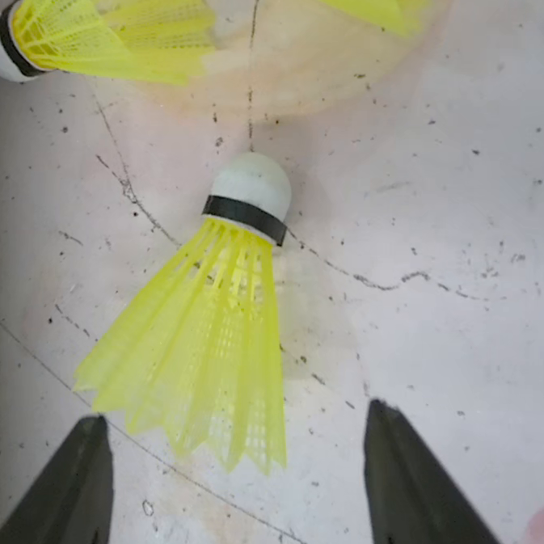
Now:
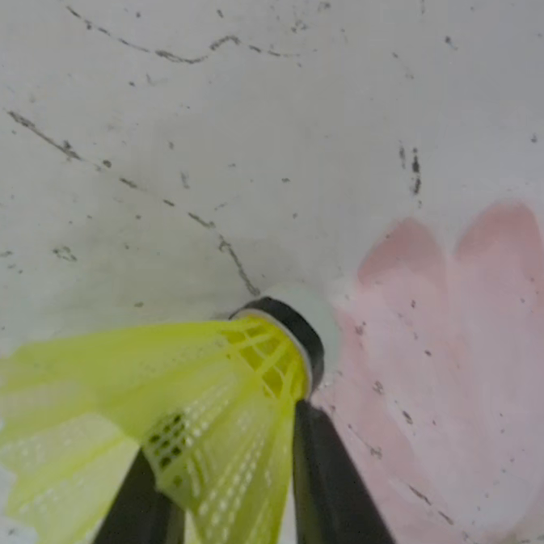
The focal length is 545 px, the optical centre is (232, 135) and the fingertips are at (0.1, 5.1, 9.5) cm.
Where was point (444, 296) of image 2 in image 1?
out of view
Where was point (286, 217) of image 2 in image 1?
[458, 447]
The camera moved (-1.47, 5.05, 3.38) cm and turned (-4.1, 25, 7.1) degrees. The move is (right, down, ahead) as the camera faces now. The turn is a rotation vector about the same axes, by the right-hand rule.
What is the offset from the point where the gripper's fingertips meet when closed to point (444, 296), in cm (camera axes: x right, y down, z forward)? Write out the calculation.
Same point in image 1: out of view, so can't triangulate
Depth ≈ 16.3 cm
Right of the camera ≈ 6.3 cm
Down from the camera ≈ 4.5 cm
Offset = (right, down, depth) − fingertips = (6.3, 4.5, 16.3) − (0.1, 5.1, 9.5) = (6.2, -0.6, 6.8) cm
Would the fingertips close on that exact spot? no
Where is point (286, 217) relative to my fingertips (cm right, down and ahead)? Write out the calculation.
Same point in image 1: (458, 447)
Lens distortion: small, but non-square pixels can throw off triangulation
Depth ≈ 15.4 cm
Right of the camera = (x − centre x) × depth ÷ focal length = (286 − 232) × 15.4 ÷ 545 = 1.5 cm
Down from the camera = (y − centre y) × depth ÷ focal length = (217 − 135) × 15.4 ÷ 545 = 2.3 cm
Offset = (right, down, depth) − fingertips = (1.5, 2.3, 15.4) − (0.1, 5.1, 9.5) = (1.4, -2.8, 5.9) cm
Would the fingertips close on that exact spot? no
